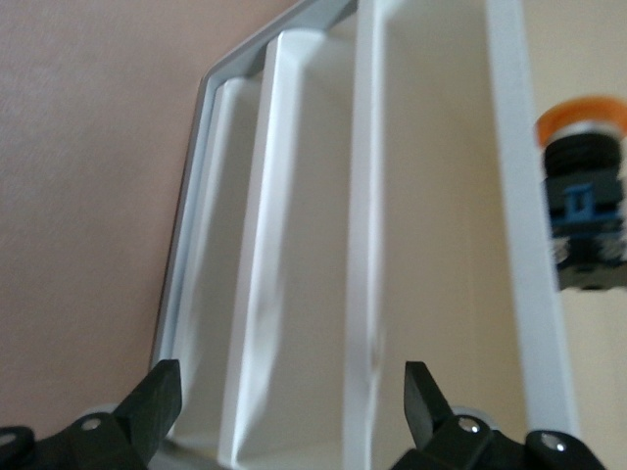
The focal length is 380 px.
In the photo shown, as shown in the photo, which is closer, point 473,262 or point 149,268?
point 473,262

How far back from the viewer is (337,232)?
210 mm

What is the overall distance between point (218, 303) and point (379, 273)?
0.119 m

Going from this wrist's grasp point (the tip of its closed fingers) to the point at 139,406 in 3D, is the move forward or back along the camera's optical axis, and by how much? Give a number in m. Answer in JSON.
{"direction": "back", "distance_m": 0.046}

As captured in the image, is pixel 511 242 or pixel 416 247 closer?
pixel 511 242

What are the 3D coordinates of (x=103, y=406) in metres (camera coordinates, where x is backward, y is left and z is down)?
(-0.209, 0.118, 0.093)

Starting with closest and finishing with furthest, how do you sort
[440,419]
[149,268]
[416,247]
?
[440,419] → [416,247] → [149,268]

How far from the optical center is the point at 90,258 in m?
0.221

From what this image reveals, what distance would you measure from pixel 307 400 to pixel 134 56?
0.817ft

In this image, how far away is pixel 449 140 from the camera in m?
0.216

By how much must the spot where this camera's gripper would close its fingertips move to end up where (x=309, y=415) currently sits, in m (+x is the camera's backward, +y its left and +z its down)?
(-0.014, -0.007, 0.021)

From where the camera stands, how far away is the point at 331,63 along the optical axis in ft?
0.803

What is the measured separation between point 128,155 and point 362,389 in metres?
0.207

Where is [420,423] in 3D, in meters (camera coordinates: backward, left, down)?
(-0.125, -0.035, 0.061)

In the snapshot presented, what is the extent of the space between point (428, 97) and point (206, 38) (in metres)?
0.201

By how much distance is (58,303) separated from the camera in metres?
0.205

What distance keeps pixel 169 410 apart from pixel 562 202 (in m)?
0.169

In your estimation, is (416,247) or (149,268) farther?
(149,268)

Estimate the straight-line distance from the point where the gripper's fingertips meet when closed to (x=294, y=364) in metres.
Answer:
0.024

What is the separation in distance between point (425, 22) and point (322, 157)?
0.299 feet

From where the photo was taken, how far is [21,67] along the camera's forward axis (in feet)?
0.680

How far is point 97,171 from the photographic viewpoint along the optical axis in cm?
23.0

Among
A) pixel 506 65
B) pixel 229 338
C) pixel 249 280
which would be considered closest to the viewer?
pixel 506 65

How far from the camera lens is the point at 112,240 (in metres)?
0.231

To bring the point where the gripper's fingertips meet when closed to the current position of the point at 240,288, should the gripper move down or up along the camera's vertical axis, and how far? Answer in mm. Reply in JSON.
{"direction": "up", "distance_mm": 36}

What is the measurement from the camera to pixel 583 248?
0.442ft

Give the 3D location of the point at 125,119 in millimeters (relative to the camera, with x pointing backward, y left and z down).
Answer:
(-248, 126, -79)
